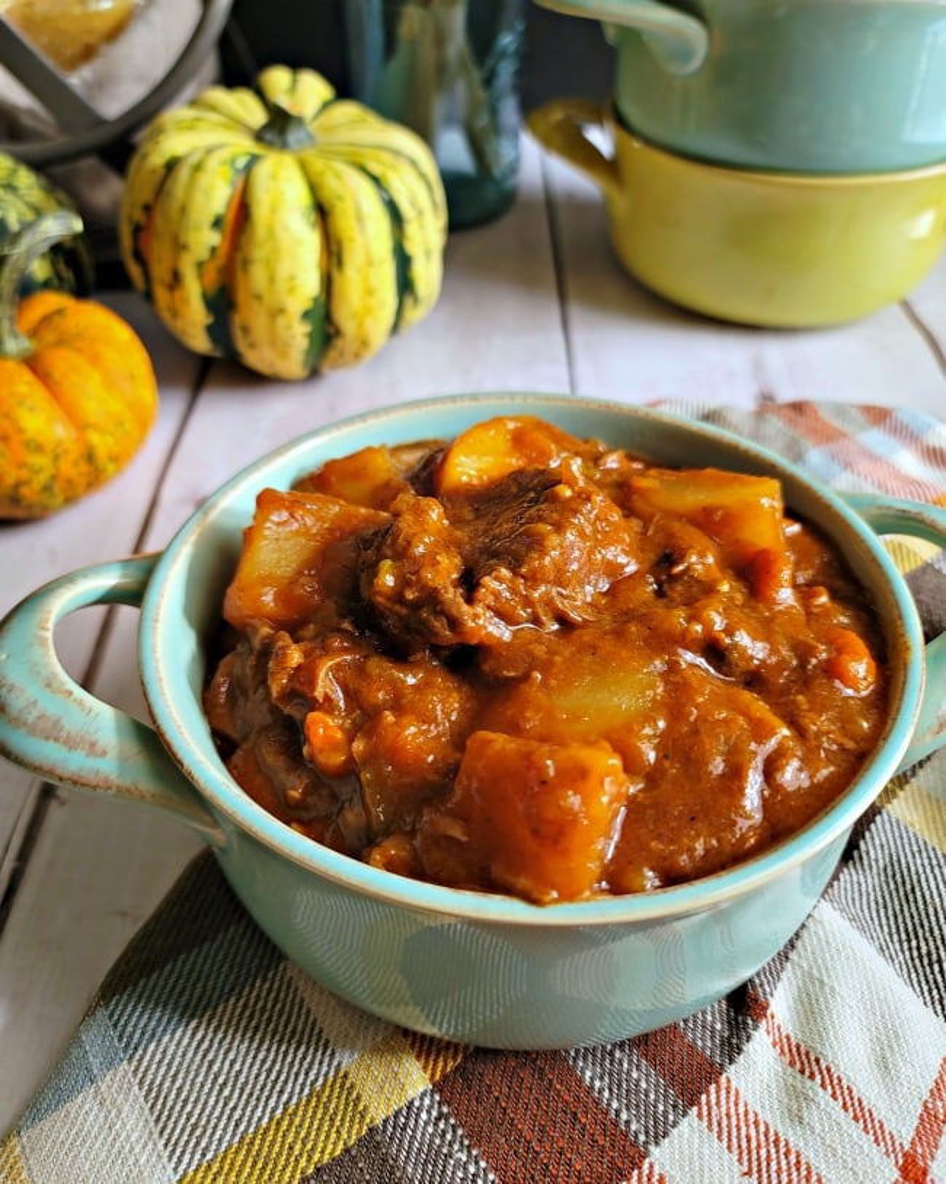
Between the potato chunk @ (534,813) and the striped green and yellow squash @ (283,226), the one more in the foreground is the potato chunk.
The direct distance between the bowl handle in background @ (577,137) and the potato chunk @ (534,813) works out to 32.3 cm.
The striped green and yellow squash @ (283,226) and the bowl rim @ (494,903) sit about 24.5 cm from each other.
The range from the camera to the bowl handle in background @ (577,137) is 53.6 cm.
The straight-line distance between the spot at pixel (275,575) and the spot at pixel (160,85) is 24.2 cm.
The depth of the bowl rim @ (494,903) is 26.0 cm.
